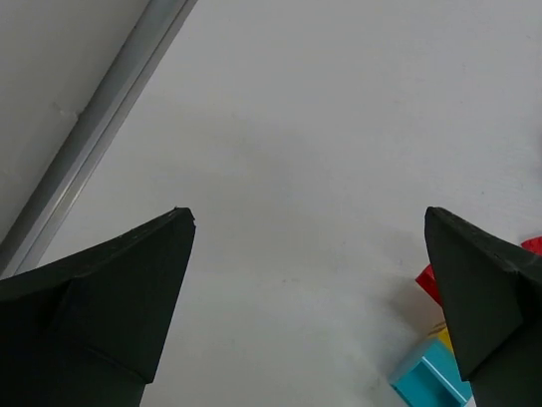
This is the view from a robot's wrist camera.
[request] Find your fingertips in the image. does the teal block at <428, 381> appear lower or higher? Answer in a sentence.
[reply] The teal block at <428, 381> is lower in the image.
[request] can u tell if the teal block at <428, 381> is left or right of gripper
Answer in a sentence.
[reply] The side of the gripper that the teal block at <428, 381> is on is the right.
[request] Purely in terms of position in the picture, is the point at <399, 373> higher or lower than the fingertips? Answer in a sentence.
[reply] The point at <399, 373> is lower in the picture.
